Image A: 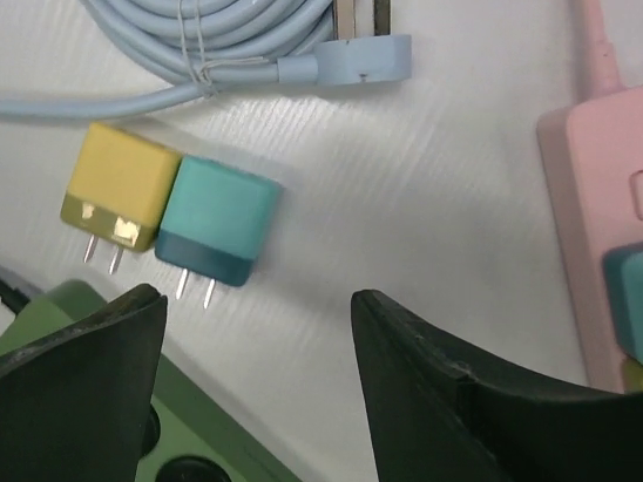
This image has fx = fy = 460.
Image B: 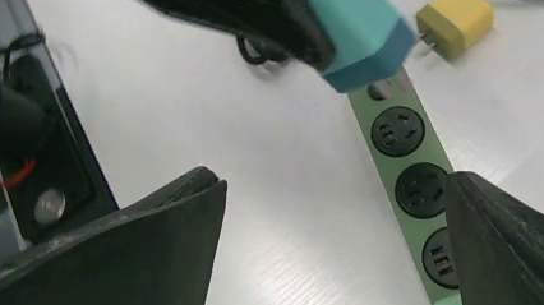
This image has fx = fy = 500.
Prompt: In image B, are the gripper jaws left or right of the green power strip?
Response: Left.

